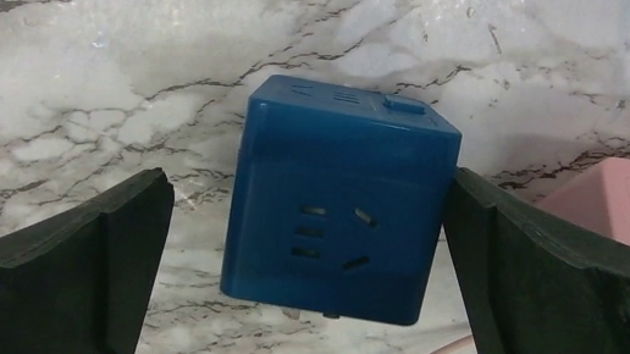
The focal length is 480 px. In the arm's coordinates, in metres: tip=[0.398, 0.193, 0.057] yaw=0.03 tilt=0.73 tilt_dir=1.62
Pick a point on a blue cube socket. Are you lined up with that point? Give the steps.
Blue cube socket: at (347, 169)
Going straight down, the gripper lands at: (304, 180)
Offset right in the image ≈ 0.013 m
Offset up in the image ≈ 0.009 m
Image right, in the arm's axes = (cos(yaw), sin(yaw)) = (cos(0.03), sin(0.03)) = (1.000, 0.030)
Image up, in the arm's axes = (-sin(yaw), cos(yaw)) = (-0.030, 1.000)
Move = offset right * image right + offset up * image up = 0.013 * (1.000, 0.030) + 0.009 * (-0.030, 1.000) = (0.013, 0.009) m
Target = tip + move = (0.398, 0.193) + (0.013, 0.009) = (0.411, 0.202) m
Length of the move = sqrt(0.013^2 + 0.009^2) = 0.016 m
Lined up (within 0.02 m)? 0.016 < 0.02, so yes
